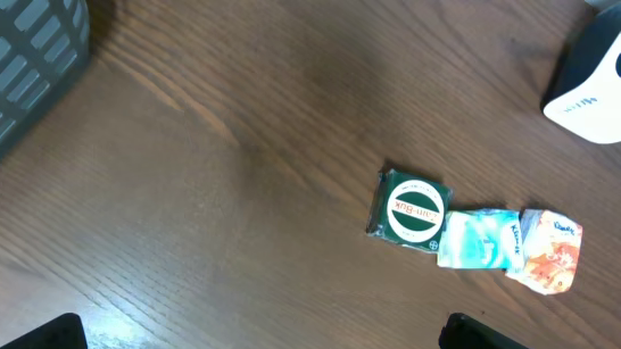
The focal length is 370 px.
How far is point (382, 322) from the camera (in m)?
0.345
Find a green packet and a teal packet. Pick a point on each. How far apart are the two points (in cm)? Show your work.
Green packet: at (410, 205), depth ≈ 33.0 cm
Teal packet: at (480, 244), depth ≈ 33.2 cm
Offset in the image plane ≈ 7.5 cm
Depth offset = 33.2 − 33.0 = 0.2 cm
Total distance = √(offset in the image plane² + depth offset²) = √(7.5² + 0.2²) = 7.5 cm
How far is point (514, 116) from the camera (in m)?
0.384
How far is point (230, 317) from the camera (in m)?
0.325
